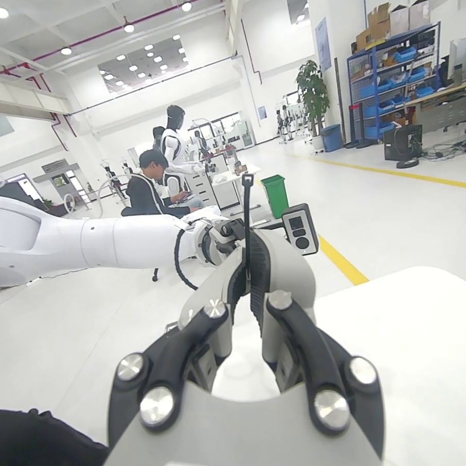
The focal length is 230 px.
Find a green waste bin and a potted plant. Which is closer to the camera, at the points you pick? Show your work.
Green waste bin: at (275, 192), depth ~ 261.4 cm
Potted plant: at (312, 90), depth ~ 456.0 cm
Comparison: 261.4 < 456.0
Answer: green waste bin
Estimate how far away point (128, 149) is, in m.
5.98
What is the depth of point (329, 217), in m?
2.38
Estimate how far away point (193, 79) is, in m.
5.68
